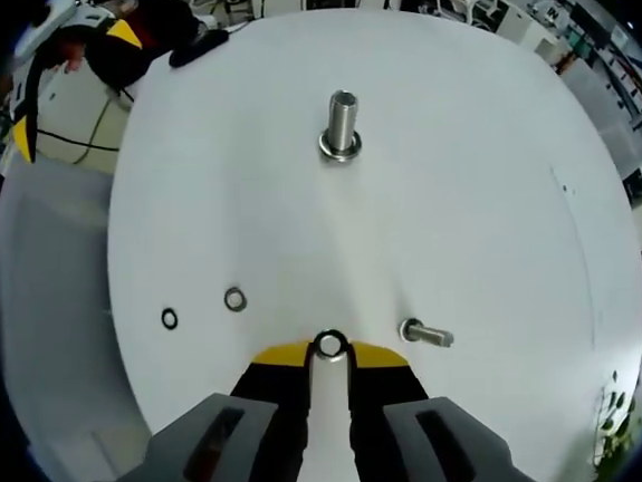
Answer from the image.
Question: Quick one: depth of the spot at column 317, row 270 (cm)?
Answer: About 17.4 centimeters

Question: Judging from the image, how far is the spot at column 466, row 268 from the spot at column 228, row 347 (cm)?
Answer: About 20.3 centimeters

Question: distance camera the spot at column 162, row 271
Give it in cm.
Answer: About 17.4 centimeters

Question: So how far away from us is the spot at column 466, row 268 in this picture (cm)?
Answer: About 17.4 centimeters

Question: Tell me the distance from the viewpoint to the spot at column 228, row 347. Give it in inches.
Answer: About 6.2 inches

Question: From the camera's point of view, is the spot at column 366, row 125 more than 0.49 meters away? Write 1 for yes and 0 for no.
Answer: 0

